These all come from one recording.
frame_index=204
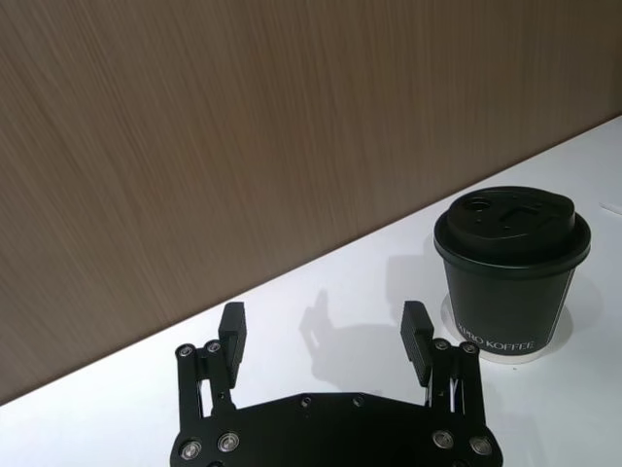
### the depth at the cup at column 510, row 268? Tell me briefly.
Close to 21.6cm.

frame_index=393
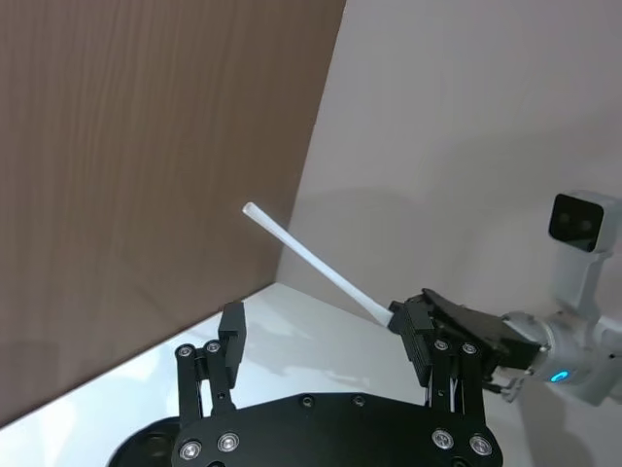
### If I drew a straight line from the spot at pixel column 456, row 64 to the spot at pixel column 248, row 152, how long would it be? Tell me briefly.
My estimate is 39.4cm.

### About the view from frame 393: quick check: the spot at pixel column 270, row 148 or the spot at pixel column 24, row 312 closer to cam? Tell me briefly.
The spot at pixel column 24, row 312, by the look of it.

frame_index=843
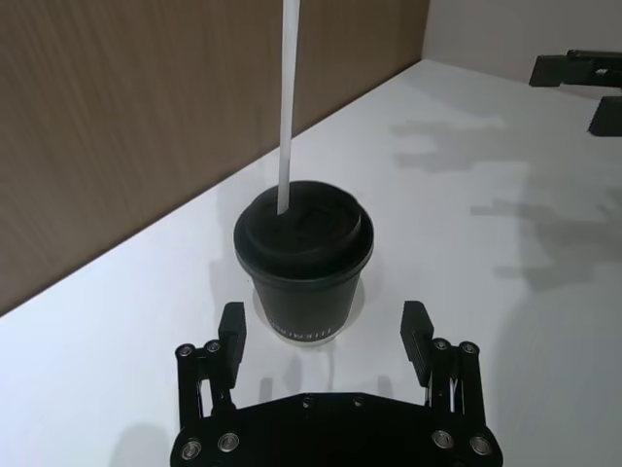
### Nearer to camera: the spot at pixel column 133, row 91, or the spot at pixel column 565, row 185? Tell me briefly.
That would be the spot at pixel column 133, row 91.

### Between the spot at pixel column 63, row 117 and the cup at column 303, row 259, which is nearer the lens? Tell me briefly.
That's the cup at column 303, row 259.

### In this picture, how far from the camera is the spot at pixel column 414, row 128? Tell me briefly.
Close to 53.9cm.

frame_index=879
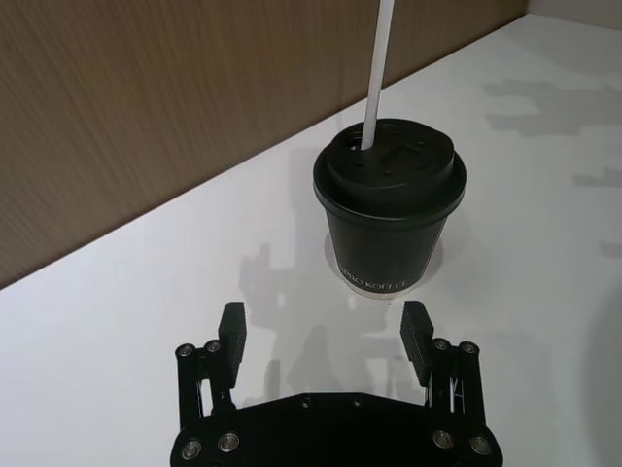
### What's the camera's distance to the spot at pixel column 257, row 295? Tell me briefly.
About 30.0cm from the camera.

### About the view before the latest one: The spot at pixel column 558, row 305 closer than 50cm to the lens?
yes

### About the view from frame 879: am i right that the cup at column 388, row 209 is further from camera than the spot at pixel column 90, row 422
no

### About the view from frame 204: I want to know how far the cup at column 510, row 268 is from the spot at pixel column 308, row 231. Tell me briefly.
Roughly 24.2cm.

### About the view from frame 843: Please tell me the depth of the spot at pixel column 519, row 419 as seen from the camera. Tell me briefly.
Roughly 25.5cm.

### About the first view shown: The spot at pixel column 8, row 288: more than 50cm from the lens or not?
no

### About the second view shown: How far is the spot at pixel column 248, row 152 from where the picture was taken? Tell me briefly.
58.4cm from the camera.

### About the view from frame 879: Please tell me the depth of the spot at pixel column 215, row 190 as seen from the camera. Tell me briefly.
Estimated at 38.7cm.

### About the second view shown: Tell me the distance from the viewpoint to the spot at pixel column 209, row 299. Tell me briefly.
62.7cm or so.

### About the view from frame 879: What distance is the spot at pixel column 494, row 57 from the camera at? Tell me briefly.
It's roughly 54.3cm from the lens.

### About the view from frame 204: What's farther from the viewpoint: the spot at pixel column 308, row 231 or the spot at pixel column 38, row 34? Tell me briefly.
the spot at pixel column 308, row 231

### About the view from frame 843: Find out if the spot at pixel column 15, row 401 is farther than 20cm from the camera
yes

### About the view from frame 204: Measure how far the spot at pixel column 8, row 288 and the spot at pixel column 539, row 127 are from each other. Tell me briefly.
approx 64.1cm

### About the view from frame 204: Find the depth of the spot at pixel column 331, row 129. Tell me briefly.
Looks like 39.3cm.

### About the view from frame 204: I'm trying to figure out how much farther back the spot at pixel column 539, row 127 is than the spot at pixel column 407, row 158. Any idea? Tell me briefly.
Around 8.3cm, I think.

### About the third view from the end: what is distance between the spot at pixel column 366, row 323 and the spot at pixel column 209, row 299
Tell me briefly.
It's about 33.6cm.

